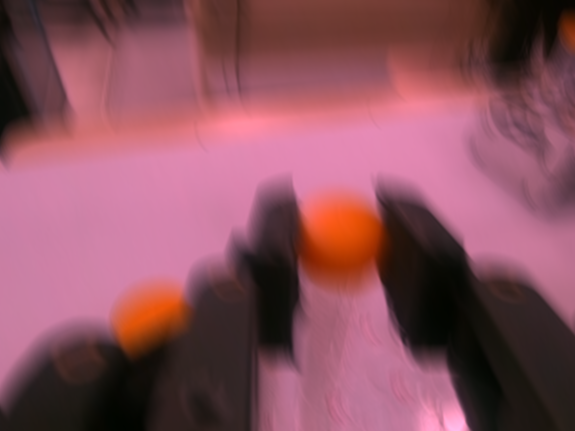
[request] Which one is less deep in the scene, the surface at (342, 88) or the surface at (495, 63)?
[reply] surface at (495, 63)
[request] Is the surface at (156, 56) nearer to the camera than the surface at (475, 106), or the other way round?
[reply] surface at (475, 106)
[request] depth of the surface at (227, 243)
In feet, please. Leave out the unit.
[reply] 0.9
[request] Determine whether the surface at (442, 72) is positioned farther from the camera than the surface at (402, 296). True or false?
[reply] true
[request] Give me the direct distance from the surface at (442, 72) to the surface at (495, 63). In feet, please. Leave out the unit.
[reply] 1.0
